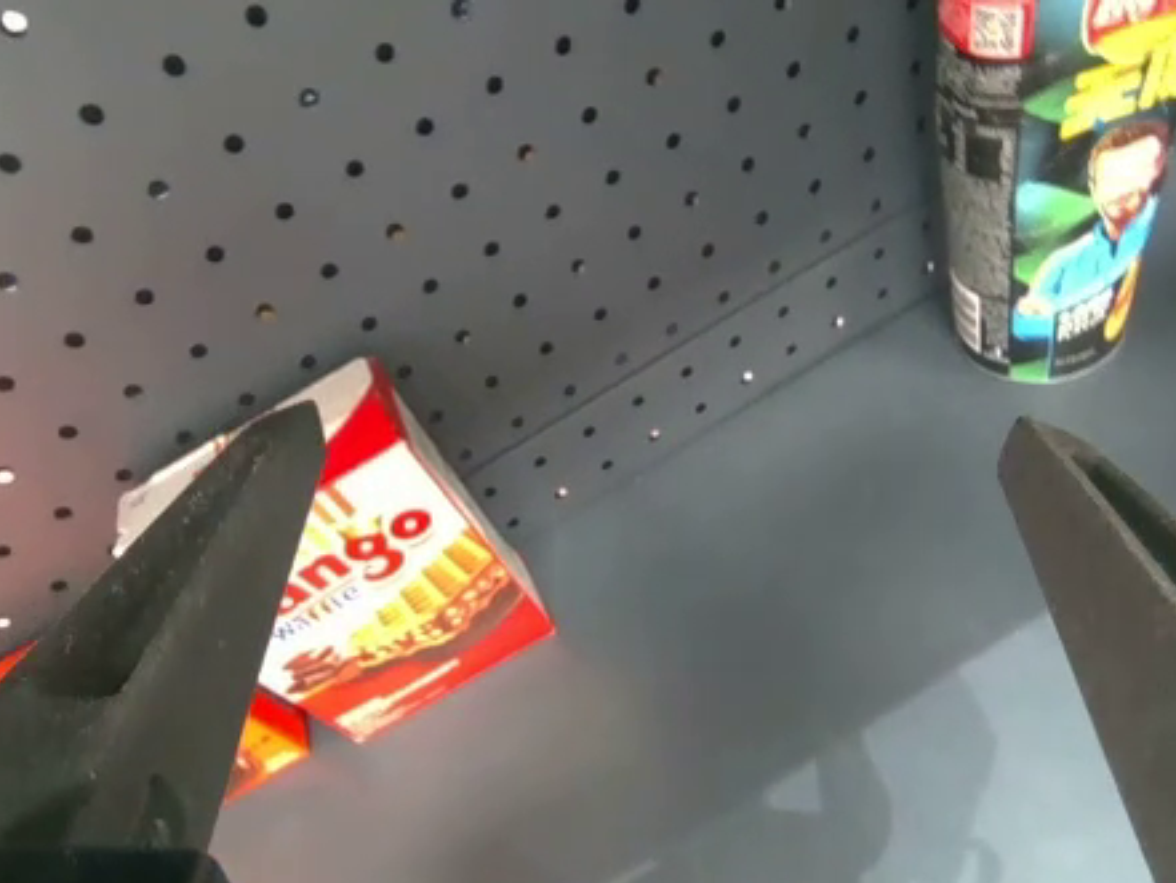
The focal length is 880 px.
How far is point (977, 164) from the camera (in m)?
0.30
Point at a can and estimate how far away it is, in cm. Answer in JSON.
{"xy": [1062, 70], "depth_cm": 26.8}
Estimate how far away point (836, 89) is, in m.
0.33
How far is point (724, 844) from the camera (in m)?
0.31
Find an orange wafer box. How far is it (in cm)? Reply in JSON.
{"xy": [412, 609], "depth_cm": 33.0}
